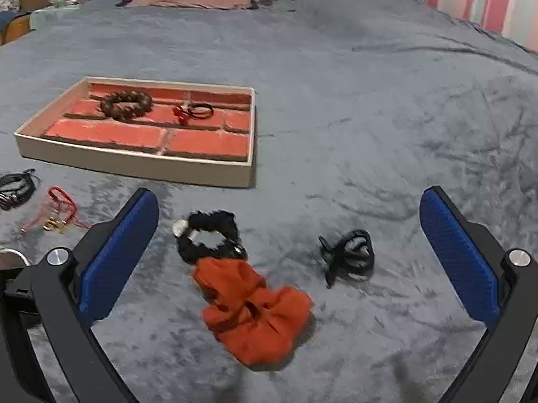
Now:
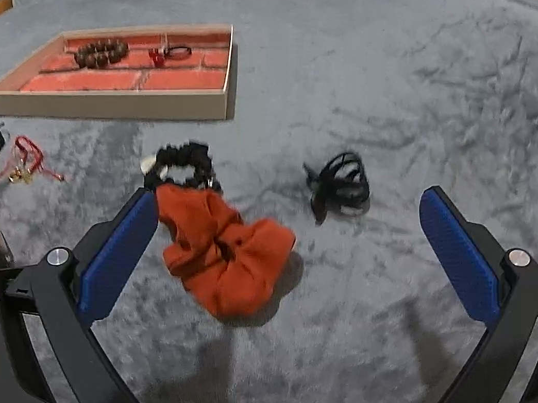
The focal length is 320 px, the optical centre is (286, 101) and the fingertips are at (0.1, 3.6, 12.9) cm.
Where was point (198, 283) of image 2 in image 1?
[229, 336]
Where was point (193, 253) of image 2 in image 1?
[230, 314]
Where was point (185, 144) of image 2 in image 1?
[214, 212]
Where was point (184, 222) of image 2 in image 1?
[225, 290]
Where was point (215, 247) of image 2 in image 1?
[246, 309]
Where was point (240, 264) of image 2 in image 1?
[267, 323]
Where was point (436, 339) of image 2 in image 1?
[422, 385]
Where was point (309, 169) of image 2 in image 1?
[324, 241]
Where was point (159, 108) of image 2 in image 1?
[187, 172]
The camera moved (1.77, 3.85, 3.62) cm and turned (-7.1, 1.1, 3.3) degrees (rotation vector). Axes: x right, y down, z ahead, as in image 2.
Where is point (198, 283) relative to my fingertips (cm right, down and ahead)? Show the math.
Match in image 1: (229, 336)
Lens distortion: too large to triangulate
Estimated depth ≈ 15.9 cm
Right of the camera ≈ -5.1 cm
Down from the camera ≈ 10.6 cm
Offset = (right, down, depth) - fingertips = (-5.1, 10.6, 15.9) - (0.1, 3.6, 12.9) = (-5.2, 7.0, 3.0) cm
If I closed now, would that point be between the fingertips? no
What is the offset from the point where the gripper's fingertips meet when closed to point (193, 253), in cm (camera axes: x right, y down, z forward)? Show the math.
Match in image 1: (230, 314)
Lens distortion: large, but it mostly cancels out here
Corrected for the turn = (230, 314) rotated by (7.1, -1.1, -3.3) degrees = (238, 264)
Shift in x = 238 - 193 = 45 px
Pixels from centre = 238 - 286 = -48 px
Depth = (focal length * move right - pixels from centre * move ahead) / shift = (320 * 1.77 - (-48) * 3.62) / 45 = (566.4 - (-173.76)) / 45 = 740.16 / 45 = 16.4 cm
Right of the camera ≈ -5.3 cm
Down from the camera ≈ 8.8 cm
Offset = (right, down, depth) - fingertips = (-5.3, 8.8, 16.4) - (0.1, 3.6, 12.9) = (-5.4, 5.2, 3.5) cm
If I closed now, would that point be between the fingertips? no
